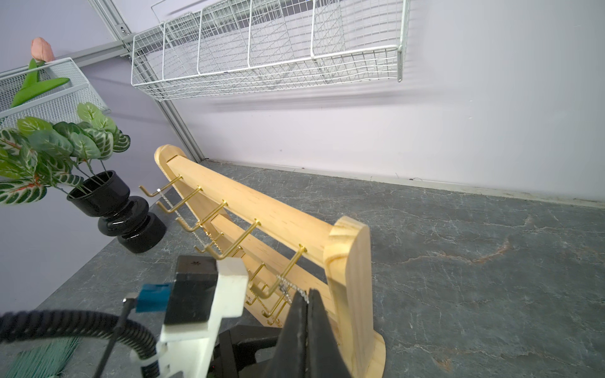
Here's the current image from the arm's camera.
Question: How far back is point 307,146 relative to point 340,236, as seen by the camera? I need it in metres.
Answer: 0.497 m

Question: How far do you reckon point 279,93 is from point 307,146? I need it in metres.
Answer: 0.149 m

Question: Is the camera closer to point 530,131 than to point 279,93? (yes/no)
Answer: Yes

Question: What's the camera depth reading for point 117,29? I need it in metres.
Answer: 0.569 m

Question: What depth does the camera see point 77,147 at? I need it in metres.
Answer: 0.409 m

